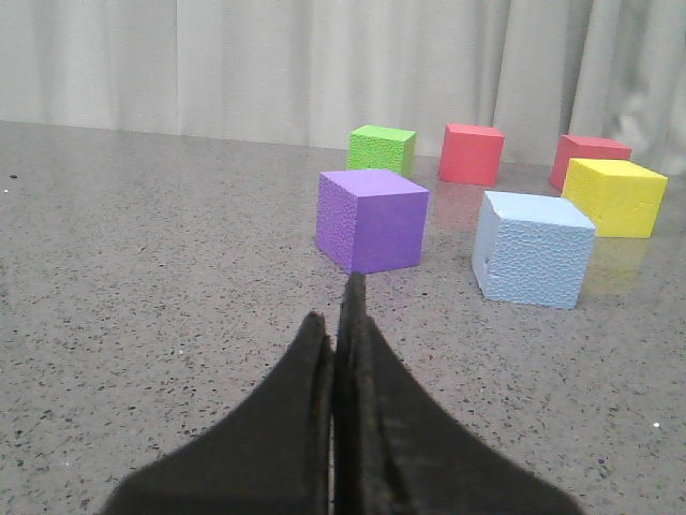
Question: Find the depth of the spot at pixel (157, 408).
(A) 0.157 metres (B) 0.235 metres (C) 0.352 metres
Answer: B

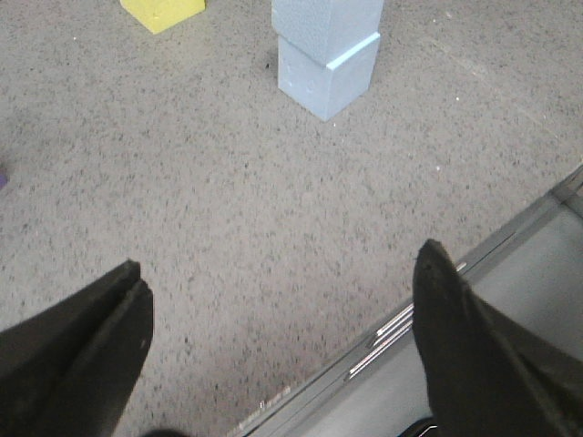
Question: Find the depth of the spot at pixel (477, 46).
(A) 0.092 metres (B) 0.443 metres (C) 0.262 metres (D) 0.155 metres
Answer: B

